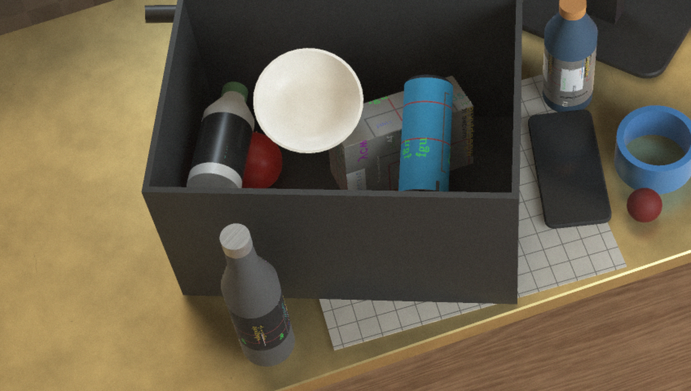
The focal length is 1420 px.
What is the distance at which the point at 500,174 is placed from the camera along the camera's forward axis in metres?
1.664

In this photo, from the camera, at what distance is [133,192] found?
67.21 inches

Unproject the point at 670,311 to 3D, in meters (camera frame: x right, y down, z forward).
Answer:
(0.573, 0.205, 2.497)

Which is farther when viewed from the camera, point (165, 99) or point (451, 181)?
point (451, 181)

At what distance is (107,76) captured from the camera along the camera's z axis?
5.931 feet

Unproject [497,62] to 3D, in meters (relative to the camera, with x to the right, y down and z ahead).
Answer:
(0.174, -0.152, 1.619)

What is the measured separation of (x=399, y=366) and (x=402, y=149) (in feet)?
3.413

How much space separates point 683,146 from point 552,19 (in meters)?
0.219

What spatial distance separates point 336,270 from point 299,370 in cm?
12.0

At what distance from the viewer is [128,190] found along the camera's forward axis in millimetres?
1710

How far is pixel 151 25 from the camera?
1846 mm

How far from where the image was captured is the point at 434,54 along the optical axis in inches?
63.66

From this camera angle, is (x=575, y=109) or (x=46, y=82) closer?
(x=575, y=109)

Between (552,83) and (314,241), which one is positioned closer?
(314,241)

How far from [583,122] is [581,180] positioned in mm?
82

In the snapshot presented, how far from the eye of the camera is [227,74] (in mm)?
1681

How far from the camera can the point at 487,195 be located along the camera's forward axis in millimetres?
1395
